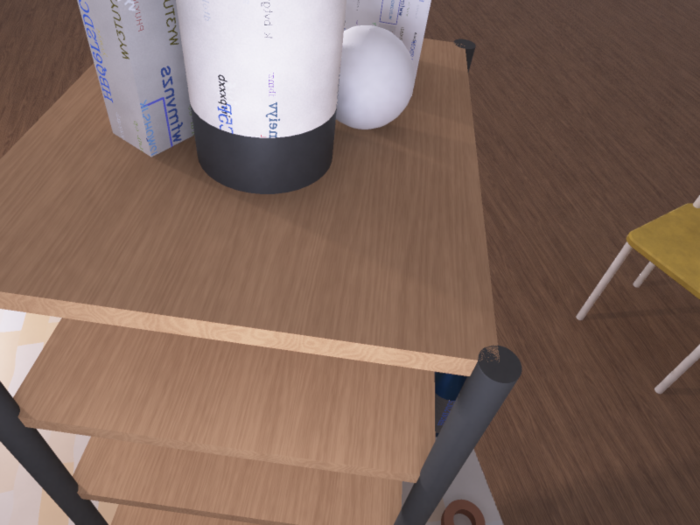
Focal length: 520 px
Point x=659, y=304 appears at a camera distance of 2234 mm.
The actual distance between the ball seen at x=373, y=78 and point x=148, y=41 is close to 131 mm.
Point x=204, y=115 has a depth from the camera of 288 mm.
The depth of the ball seen at x=373, y=78 is 325 mm.
Point x=614, y=441 sits 1773 mm from the camera.
The range from the camera to point x=19, y=430 is 356 mm.
The estimated distance from point x=606, y=360 to point x=204, y=115 is 2069 mm.
The distance between the lens and point x=606, y=360 is 2001 mm.
